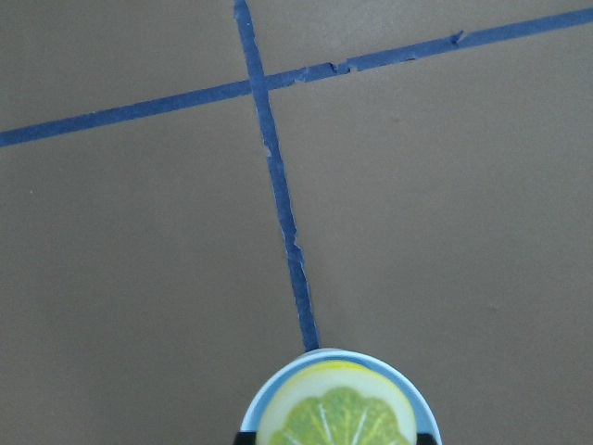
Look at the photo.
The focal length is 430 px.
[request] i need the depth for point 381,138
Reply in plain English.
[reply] It's roughly 26.6 cm from the lens.
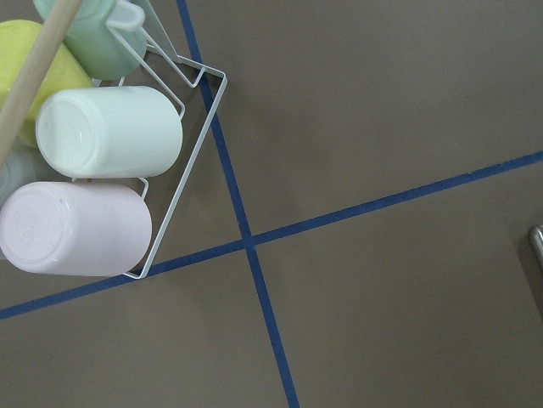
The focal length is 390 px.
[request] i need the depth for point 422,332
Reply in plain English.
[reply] It's roughly 38.4 cm from the lens.
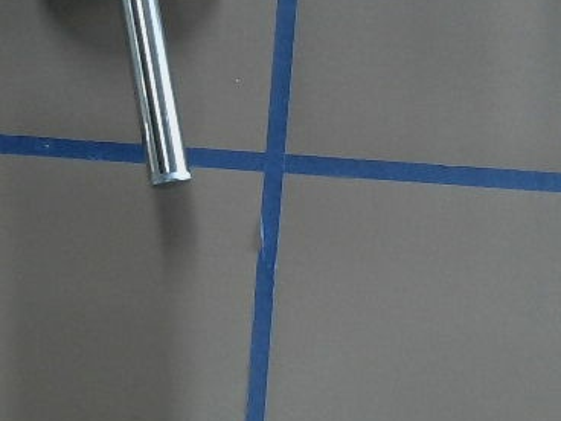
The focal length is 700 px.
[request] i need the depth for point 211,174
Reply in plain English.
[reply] It's roughly 36.5 cm from the lens.
